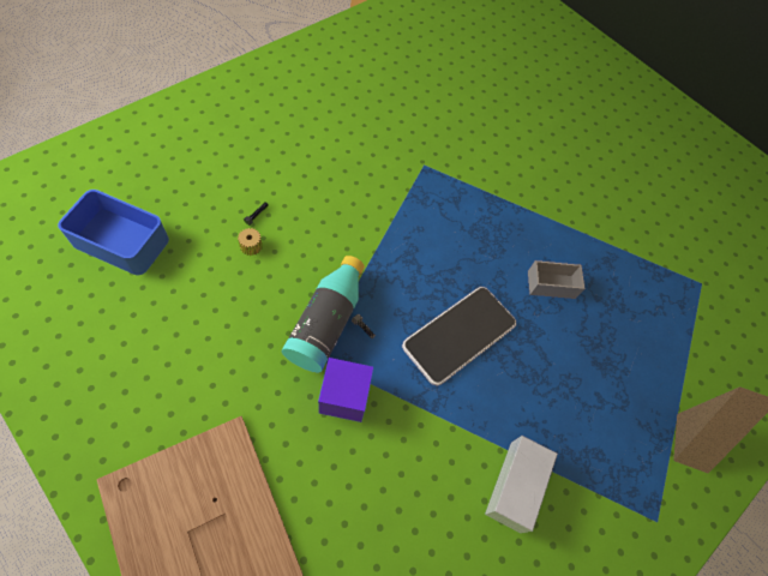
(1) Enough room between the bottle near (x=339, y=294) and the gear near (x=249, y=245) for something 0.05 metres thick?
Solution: Yes.
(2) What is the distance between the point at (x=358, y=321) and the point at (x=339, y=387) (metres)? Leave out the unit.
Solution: 0.11
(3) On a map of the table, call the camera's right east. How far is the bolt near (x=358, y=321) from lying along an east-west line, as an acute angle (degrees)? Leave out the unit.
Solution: 48
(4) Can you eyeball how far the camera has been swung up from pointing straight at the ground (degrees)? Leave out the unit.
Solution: 28
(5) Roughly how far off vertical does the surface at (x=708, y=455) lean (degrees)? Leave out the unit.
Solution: 28
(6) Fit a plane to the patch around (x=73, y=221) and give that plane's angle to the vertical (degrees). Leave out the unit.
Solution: 0
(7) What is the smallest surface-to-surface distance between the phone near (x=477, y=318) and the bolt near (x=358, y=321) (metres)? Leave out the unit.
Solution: 0.04
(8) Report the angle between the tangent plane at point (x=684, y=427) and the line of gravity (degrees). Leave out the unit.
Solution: 0
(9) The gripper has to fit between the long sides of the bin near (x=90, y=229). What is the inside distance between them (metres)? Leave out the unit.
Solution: 0.07
